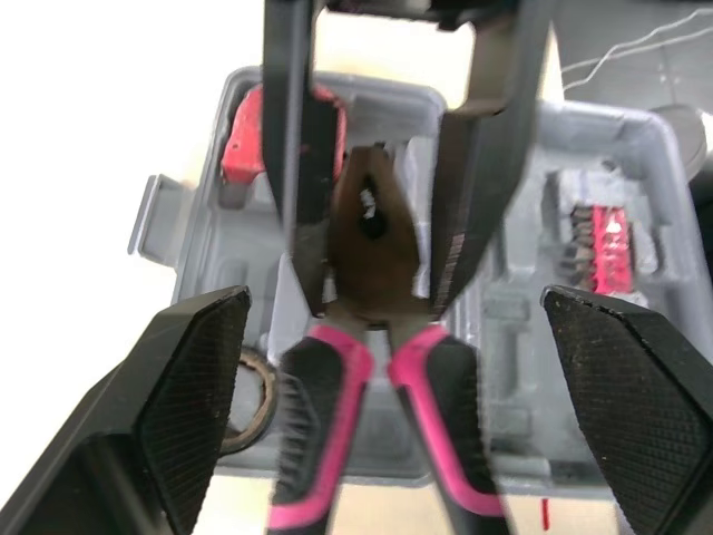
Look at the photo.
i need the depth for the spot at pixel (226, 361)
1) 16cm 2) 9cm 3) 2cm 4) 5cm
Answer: 2)
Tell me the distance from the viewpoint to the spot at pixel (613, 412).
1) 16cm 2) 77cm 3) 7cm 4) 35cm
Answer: 3)
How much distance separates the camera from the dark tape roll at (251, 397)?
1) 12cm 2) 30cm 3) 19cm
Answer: 3)
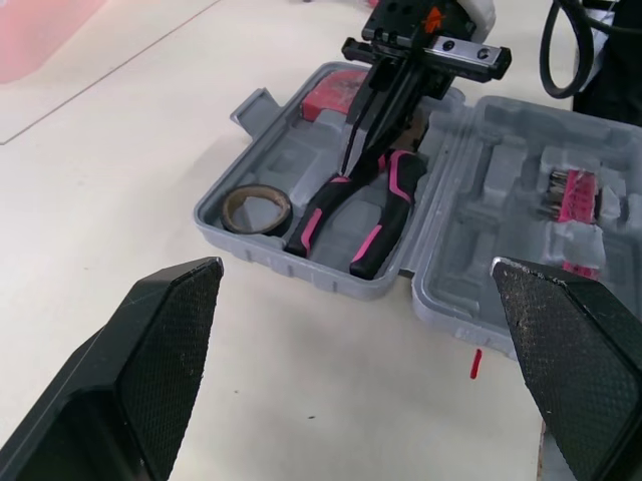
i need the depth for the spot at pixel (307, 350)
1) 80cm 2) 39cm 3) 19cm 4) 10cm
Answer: 3)
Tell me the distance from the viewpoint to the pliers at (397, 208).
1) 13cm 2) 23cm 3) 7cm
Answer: 2)
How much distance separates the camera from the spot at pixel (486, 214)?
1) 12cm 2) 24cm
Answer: 2)
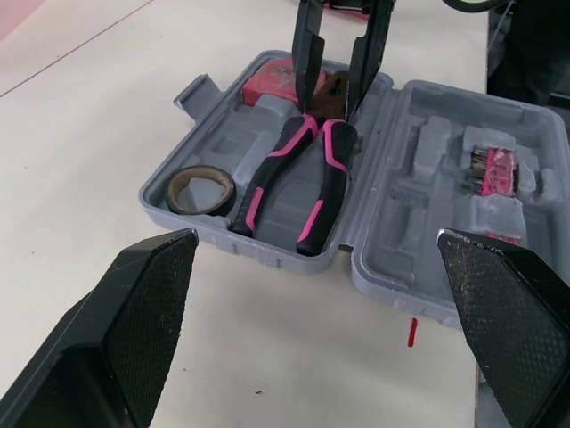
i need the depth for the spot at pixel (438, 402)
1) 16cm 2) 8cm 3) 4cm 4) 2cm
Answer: 1)
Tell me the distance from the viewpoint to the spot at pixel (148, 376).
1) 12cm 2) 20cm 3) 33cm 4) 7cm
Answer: 4)
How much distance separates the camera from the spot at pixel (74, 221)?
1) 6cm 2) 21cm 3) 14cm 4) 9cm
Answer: 2)
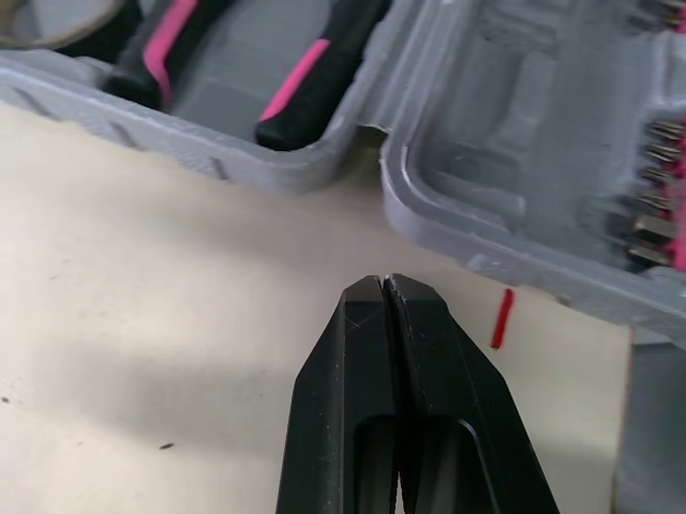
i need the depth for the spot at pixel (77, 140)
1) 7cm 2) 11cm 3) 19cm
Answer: 2)
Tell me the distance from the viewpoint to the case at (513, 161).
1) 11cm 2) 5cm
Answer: 1)
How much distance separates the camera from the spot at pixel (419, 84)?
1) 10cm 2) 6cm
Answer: 1)
